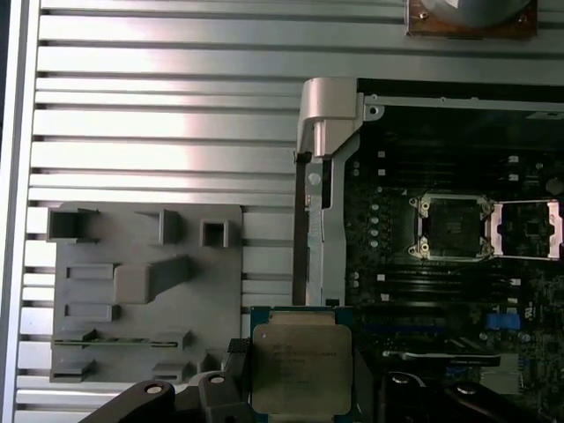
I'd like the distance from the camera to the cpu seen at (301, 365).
14.8 centimeters
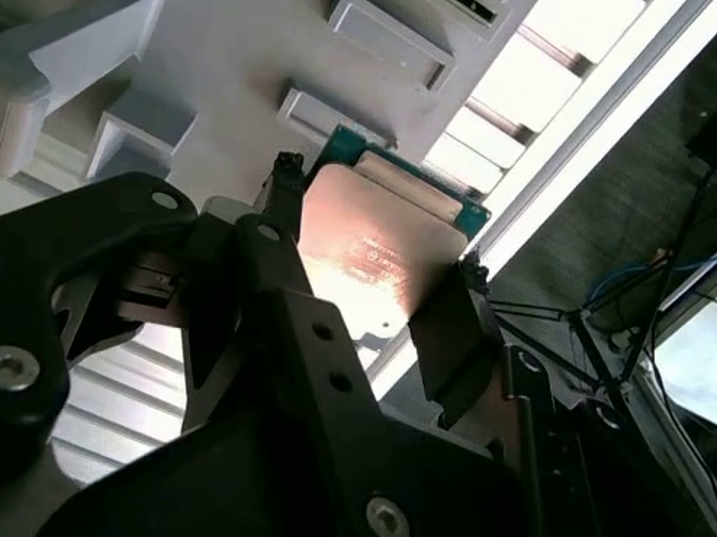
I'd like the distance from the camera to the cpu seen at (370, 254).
14.5 centimeters
